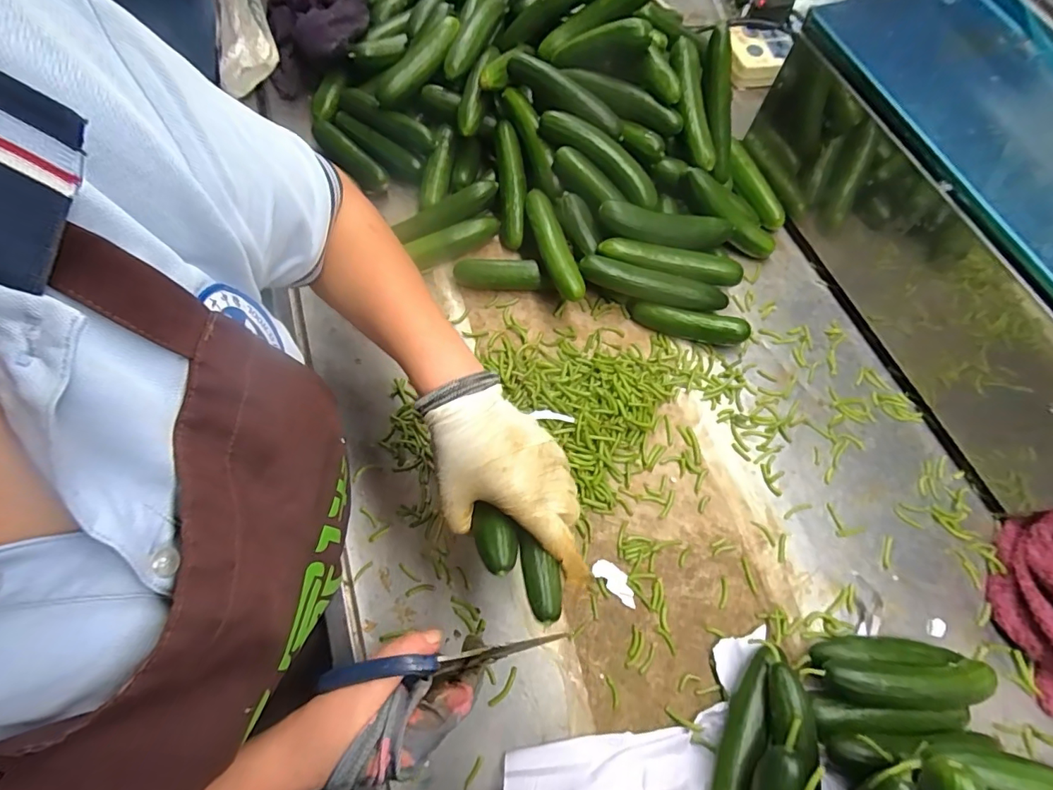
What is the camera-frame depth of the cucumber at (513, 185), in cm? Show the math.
Opposite edges: (508, 121), (515, 251)
Actual size across the view: about 14.4 cm
Size in pixels = sqrt((515 - 508)^2 + (251 - 121)^2) = 130 px
Focal length: about 470 px
Distance from the camera = focal length * actual size / size in pixels = 470 * 14.4 / 130 = 52.1 cm
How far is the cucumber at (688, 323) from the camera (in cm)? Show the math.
Opposite edges: (629, 314), (750, 334)
Actual size across the view: about 12.9 cm
Size in pixels = sqrt((750 - 629)^2 + (334 - 314)^2) = 123 px
Distance from the camera = focal length * actual size / size in pixels = 470 * 12.9 / 123 = 49.3 cm
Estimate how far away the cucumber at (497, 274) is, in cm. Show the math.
Opposite edges: (453, 274), (542, 276)
Actual size across the view: about 9.6 cm
Size in pixels = sqrt((542 - 453)^2 + (276 - 274)^2) = 89 px
Distance from the camera = focal length * actual size / size in pixels = 470 * 9.6 / 89 = 50.7 cm
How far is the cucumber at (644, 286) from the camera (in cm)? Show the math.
Opposite edges: (579, 268), (727, 305)
Actual size across the view: about 15.6 cm
Size in pixels = sqrt((727 - 579)^2 + (305 - 268)^2) = 153 px
Distance from the camera = focal length * actual size / size in pixels = 470 * 15.6 / 153 = 47.9 cm
